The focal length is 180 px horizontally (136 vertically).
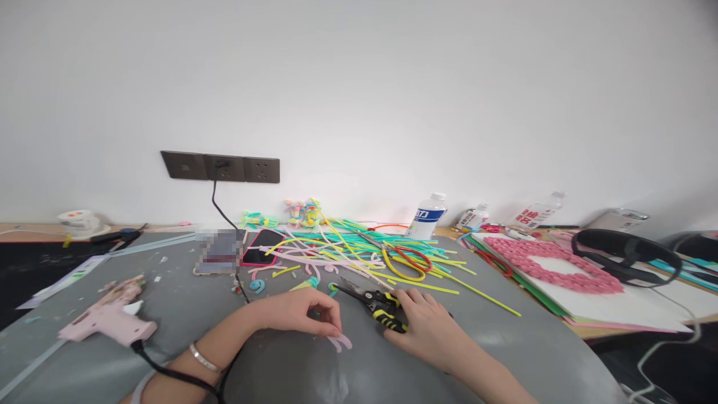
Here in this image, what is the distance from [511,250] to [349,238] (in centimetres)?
45.8

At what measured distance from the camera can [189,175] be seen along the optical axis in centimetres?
35.7

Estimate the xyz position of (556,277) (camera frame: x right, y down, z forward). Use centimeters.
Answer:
(45.0, 23.4, 52.1)

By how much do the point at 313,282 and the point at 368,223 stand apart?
1.118ft

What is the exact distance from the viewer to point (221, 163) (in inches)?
13.86

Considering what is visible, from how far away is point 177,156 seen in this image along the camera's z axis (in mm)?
327

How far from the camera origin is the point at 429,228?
1.671ft

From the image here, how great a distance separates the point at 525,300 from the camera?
453 mm

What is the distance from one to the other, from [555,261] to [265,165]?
2.742 ft

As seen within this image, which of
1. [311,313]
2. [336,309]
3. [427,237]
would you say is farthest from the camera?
[427,237]

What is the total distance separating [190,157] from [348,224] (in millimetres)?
463

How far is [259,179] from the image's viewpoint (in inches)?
16.29

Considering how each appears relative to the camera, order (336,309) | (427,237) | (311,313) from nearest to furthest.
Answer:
(336,309)
(311,313)
(427,237)

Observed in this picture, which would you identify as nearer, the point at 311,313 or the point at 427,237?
the point at 311,313

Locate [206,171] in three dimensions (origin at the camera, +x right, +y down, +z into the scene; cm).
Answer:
(-36.2, -9.8, 36.3)

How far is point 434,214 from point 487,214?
28.8 cm

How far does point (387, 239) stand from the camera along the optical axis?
1.699 ft

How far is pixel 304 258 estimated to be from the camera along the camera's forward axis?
0.384 meters

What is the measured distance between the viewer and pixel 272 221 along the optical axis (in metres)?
0.498

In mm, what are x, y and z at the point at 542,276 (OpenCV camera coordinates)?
(414, 231, 511)

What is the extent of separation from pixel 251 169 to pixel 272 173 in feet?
0.163
